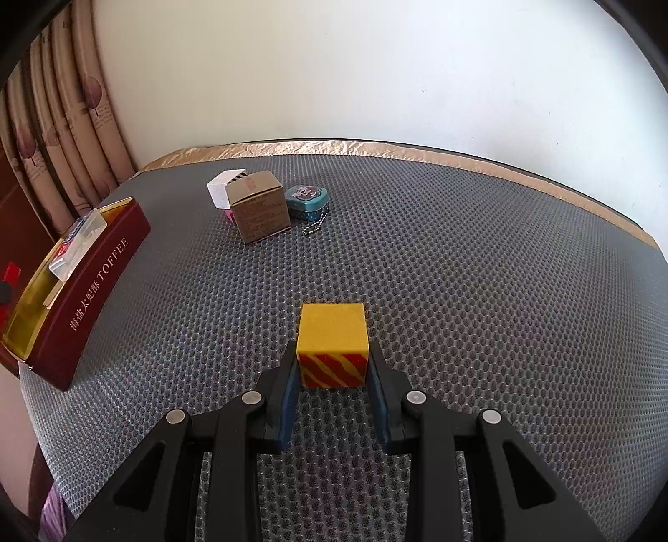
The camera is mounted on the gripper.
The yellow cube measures 28 mm across.
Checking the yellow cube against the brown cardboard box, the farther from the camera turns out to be the brown cardboard box.
